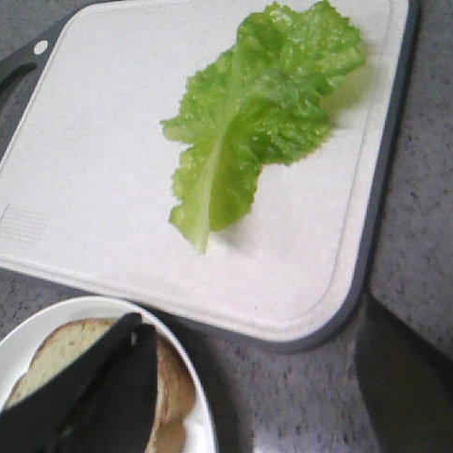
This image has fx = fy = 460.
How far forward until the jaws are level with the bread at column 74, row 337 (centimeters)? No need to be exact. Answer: 11 cm or so.
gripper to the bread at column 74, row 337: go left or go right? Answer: It's left for the bread at column 74, row 337.
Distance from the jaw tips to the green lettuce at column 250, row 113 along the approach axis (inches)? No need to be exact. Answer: About 7 in, forward only.
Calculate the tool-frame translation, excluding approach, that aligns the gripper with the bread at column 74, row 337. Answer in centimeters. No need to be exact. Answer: It's 9 cm to the left and 8 cm down in the gripper's frame.
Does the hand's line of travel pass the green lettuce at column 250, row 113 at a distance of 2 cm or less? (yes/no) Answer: no
